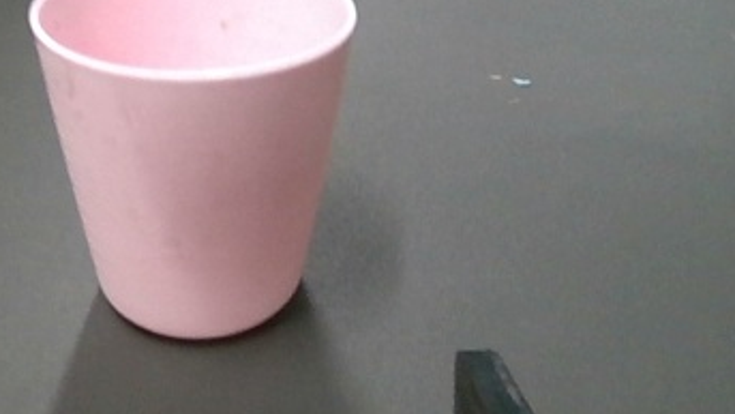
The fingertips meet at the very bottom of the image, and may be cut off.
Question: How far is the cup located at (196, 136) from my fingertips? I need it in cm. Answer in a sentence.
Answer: Distance is 5.5 cm.

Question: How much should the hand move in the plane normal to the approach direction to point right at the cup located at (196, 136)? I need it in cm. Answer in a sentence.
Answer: Go 0.5 cm to the left and 5.3 cm up.

